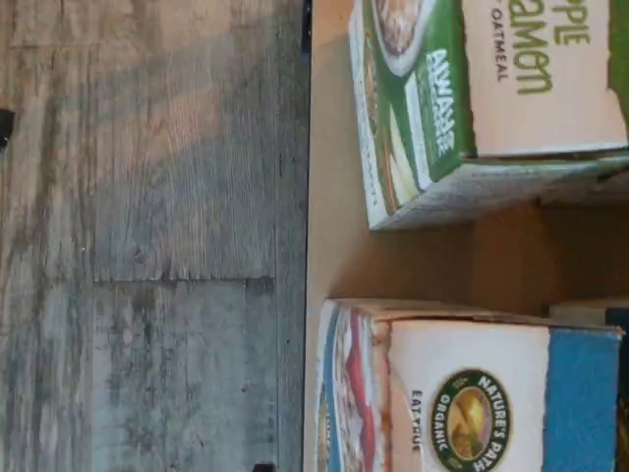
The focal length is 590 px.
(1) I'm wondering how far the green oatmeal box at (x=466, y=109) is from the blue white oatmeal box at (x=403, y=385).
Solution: about 7.5 cm
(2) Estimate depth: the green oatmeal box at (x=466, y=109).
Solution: about 15.8 cm
